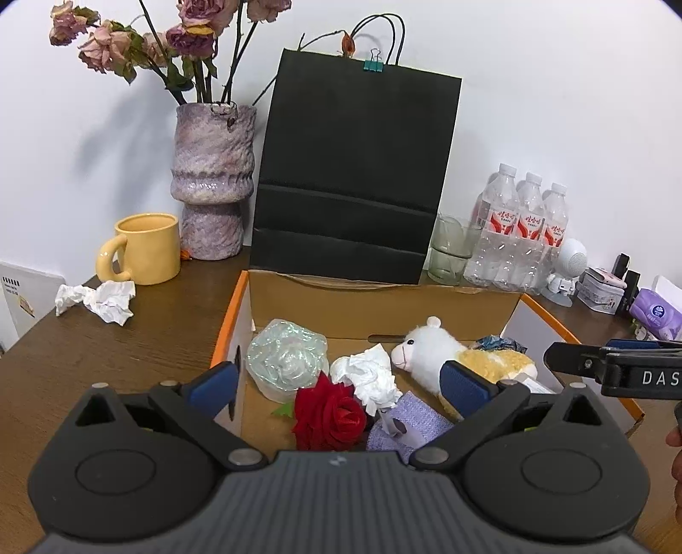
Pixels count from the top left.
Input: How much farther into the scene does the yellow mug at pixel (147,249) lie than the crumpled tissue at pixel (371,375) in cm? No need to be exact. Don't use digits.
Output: thirteen centimetres
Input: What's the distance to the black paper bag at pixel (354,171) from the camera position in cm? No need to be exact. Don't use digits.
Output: forty-one centimetres
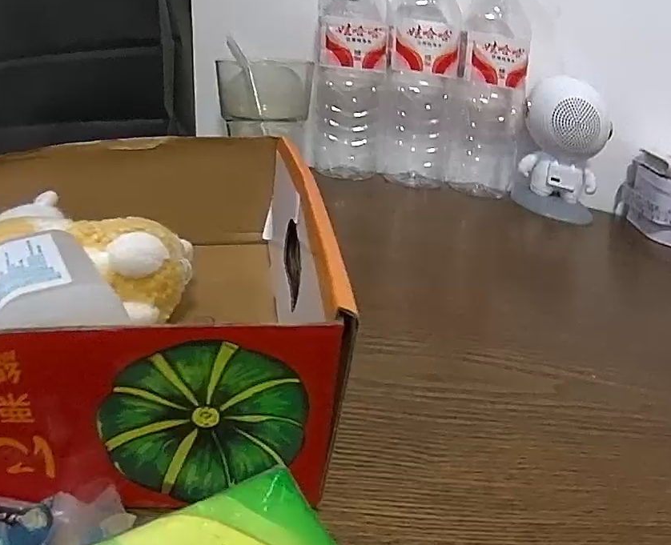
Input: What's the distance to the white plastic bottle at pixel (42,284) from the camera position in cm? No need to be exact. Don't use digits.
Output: seventeen centimetres
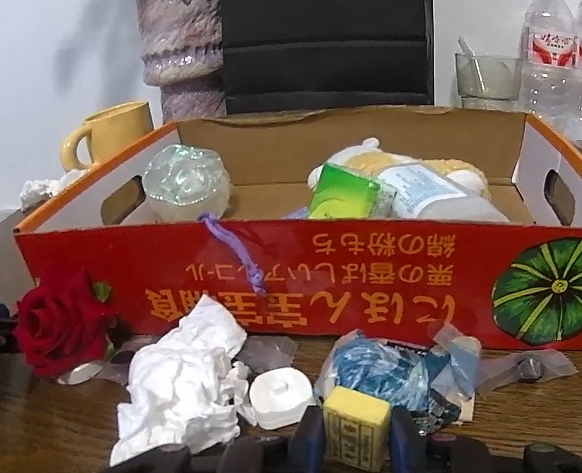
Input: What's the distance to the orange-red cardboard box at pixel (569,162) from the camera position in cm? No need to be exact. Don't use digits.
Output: twenty-five centimetres
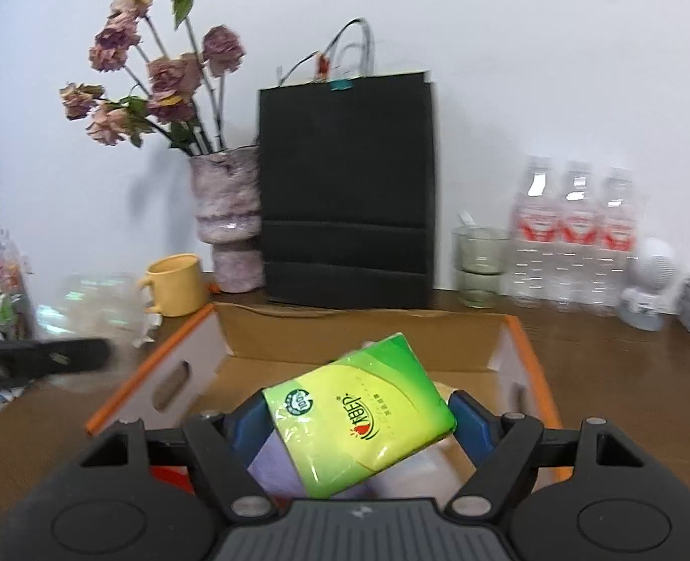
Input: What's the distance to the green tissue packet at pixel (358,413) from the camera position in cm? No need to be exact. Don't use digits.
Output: twelve centimetres
